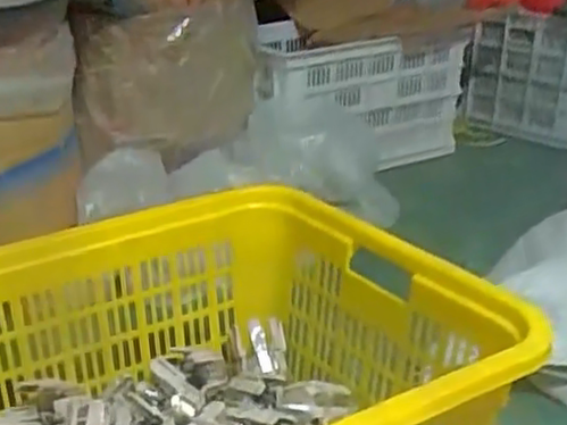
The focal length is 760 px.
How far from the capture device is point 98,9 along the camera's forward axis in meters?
1.607

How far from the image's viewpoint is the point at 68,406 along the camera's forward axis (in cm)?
98.5

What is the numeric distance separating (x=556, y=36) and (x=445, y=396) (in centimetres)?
199.2

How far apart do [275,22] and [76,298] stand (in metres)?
1.509

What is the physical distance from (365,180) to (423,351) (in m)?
1.050

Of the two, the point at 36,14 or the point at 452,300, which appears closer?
the point at 452,300

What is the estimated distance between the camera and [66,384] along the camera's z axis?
3.438 feet

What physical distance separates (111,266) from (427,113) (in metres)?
1.490

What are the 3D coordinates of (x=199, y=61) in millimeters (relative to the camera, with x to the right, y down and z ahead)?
(-202, -347, 1824)

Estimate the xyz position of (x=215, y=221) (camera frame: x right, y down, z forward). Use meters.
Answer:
(-0.107, 0.015, 1.177)

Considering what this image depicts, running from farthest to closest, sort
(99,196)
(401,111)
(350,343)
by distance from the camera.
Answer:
(401,111)
(99,196)
(350,343)

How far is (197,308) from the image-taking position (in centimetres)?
120.9

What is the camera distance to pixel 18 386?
3.384 ft

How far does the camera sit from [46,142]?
1.495 meters

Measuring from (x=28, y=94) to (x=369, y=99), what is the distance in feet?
3.697

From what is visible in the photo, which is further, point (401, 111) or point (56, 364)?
point (401, 111)

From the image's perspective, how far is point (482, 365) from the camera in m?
0.795

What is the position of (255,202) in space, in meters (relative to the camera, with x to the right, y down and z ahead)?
(-0.048, -0.012, 1.214)

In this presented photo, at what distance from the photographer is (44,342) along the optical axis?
1.061 m

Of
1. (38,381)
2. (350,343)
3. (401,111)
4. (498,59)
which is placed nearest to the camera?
(38,381)

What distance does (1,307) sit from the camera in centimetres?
100.9

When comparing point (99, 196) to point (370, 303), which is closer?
point (370, 303)

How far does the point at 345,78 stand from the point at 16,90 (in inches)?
41.54
